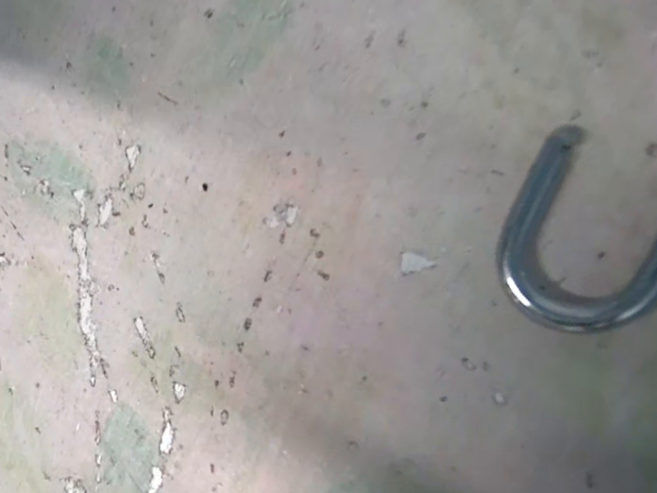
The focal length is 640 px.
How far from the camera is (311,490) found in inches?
6.11

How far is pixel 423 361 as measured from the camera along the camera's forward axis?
0.15m

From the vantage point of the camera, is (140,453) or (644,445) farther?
(140,453)

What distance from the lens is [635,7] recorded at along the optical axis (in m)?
0.15

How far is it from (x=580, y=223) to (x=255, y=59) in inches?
3.06

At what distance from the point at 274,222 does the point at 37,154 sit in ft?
0.25

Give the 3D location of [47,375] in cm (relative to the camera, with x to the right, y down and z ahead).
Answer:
(-8.1, 3.5, 17.3)

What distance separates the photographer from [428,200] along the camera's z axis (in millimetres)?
154

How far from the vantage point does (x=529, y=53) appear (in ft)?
0.50

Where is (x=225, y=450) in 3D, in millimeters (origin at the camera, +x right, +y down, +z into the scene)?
(-26, 49, 160)

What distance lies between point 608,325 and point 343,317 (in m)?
0.05

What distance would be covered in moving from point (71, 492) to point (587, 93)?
0.502ft

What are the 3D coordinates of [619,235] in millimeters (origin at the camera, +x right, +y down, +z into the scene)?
(52, -1, 147)

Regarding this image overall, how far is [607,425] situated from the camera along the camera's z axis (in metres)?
0.14

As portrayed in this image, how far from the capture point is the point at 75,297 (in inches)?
6.77

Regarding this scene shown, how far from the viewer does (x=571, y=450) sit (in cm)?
14.5

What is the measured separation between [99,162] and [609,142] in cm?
11.6

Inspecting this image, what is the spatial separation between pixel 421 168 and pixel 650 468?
0.07m

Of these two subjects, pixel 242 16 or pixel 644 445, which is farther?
pixel 242 16

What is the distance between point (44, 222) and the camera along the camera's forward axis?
17.6cm
